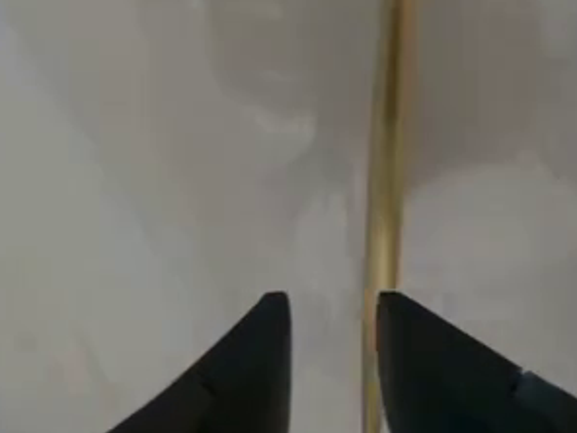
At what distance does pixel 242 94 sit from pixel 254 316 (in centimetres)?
5.1

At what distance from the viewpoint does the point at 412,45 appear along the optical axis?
0.374 feet

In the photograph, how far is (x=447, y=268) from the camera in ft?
0.446

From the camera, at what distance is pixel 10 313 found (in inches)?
6.67

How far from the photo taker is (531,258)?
0.428 ft

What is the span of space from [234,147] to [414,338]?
61 millimetres

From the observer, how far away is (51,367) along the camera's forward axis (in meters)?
0.177

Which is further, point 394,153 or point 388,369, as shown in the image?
point 394,153

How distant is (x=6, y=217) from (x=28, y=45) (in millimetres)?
45

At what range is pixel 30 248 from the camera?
6.17 inches

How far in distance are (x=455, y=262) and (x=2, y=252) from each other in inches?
4.35

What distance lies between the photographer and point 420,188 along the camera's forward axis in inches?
5.03

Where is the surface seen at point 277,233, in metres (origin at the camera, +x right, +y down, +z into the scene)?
(-0.002, 0.004, 0.140)

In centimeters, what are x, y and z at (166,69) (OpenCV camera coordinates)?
(-2.4, -3.0, 12.6)

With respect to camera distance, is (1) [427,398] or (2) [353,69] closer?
(1) [427,398]

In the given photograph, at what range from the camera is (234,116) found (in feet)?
0.422

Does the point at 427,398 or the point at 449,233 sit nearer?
the point at 427,398

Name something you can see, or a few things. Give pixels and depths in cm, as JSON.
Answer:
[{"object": "gold spoon", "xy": [388, 145], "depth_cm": 12.5}]
